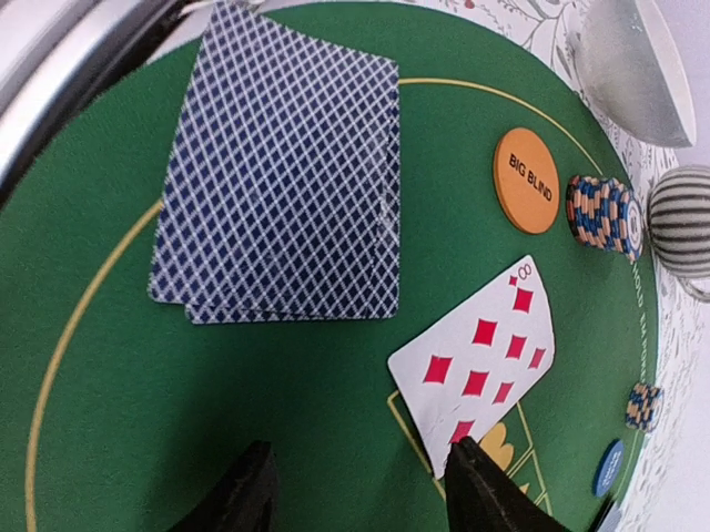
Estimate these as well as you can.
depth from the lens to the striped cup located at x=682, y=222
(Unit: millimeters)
218
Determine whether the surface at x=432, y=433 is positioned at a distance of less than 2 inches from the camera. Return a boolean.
False
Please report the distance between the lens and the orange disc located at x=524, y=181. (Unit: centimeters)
15.3
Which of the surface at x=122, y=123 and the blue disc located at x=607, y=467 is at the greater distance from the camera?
blue disc located at x=607, y=467
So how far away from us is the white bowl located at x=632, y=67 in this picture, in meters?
0.147
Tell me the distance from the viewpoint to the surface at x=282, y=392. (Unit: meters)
0.103
